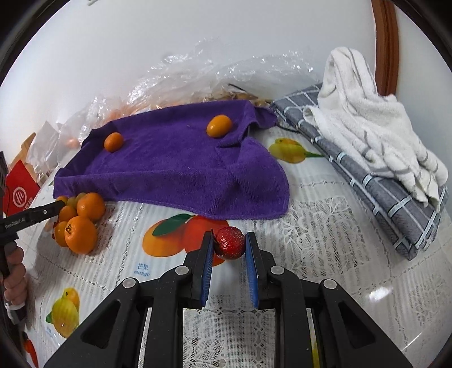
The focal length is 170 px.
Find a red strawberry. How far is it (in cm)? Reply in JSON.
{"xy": [229, 243], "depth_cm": 10.8}
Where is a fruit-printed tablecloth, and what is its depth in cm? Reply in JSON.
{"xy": [325, 226], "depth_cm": 13.9}
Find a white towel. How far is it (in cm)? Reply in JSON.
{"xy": [367, 122], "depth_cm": 14.6}
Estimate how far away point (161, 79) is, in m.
0.328
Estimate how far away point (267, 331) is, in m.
0.088
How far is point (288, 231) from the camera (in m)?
0.141
